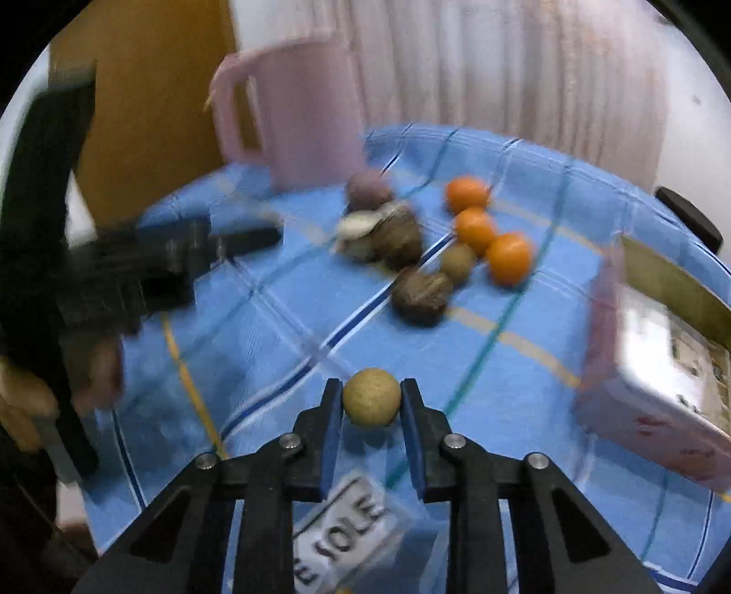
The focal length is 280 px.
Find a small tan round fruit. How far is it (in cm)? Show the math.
Position in the image: (371, 398)
Edge pixels: (342, 398), (401, 398)
Apparent span = 401 − 342 = 59 px
Real span ≈ 2.4 cm
Depth = focal length × real span / apparent span = 280 × 2.4 / 59 = 11.4 cm
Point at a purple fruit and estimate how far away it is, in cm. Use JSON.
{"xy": [368, 190], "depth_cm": 21.8}
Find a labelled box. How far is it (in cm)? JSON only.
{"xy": [347, 526], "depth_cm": 9.4}
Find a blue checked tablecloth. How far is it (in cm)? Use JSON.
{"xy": [283, 347], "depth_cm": 16.4}
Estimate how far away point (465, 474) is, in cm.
6.2
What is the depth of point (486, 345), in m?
0.15
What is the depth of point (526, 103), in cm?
79.9
